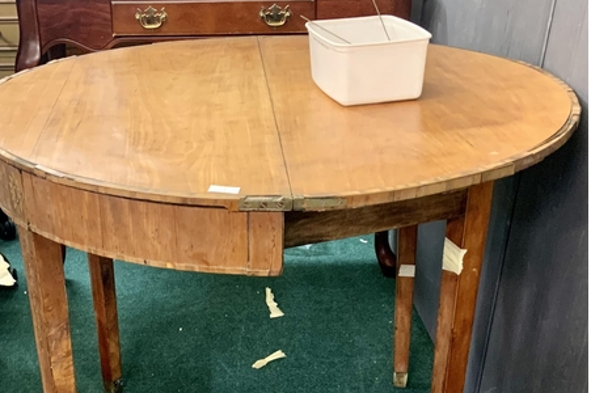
Q: How far back from the lens is the table leg at column 452, row 353 (m)?
A: 2.03
Q: Range to the plastic container at column 368, row 59 (m)?
A: 1.90
Q: By how much does the camera's distance to the spot at pixel column 45, row 97 exceed its distance to the spot at pixel column 227, row 172 (m)?
A: 0.30
